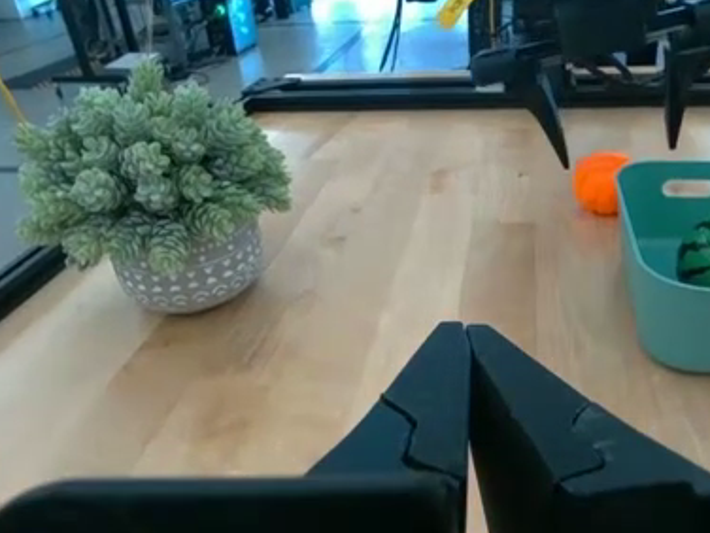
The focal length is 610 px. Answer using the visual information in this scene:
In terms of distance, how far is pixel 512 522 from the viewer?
7.6 centimetres

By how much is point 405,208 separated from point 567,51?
0.19 meters

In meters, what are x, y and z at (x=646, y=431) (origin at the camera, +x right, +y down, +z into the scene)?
(0.139, 0.079, 0.280)

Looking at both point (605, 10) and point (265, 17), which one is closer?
point (605, 10)

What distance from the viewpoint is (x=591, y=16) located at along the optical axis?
0.35 meters

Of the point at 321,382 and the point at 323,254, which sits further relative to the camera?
the point at 323,254

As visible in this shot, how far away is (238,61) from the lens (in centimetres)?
439.6

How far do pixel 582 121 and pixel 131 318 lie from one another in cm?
49.7

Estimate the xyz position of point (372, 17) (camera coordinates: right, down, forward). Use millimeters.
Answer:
(151, -1998, 4862)

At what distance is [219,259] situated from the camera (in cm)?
38.1

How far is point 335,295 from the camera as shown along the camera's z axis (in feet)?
1.35

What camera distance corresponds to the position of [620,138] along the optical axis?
59.4 cm

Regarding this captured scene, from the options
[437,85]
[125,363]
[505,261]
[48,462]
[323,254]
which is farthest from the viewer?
[437,85]

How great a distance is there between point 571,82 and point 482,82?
33.1 centimetres

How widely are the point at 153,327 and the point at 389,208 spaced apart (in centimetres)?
21.0

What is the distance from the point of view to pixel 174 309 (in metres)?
0.39

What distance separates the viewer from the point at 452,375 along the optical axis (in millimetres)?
83

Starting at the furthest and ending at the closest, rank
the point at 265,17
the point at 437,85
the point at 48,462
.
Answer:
the point at 265,17, the point at 437,85, the point at 48,462

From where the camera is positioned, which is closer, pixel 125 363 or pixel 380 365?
pixel 380 365

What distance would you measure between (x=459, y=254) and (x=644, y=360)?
0.15m

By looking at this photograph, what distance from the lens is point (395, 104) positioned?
2.446 feet

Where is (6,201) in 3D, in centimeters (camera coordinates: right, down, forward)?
(-158.0, -30.0, 293.2)

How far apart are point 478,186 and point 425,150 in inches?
4.27
